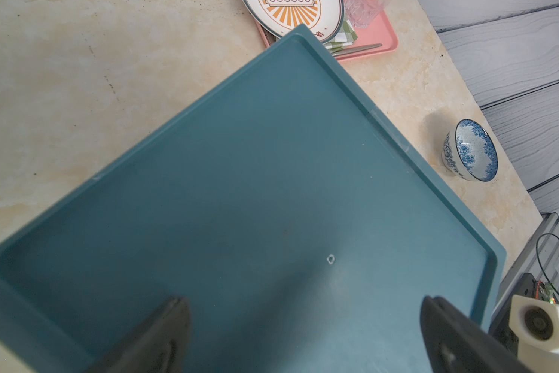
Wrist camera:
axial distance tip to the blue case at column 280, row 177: 56 mm.
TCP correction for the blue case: 9 mm to the left / 18 mm up.
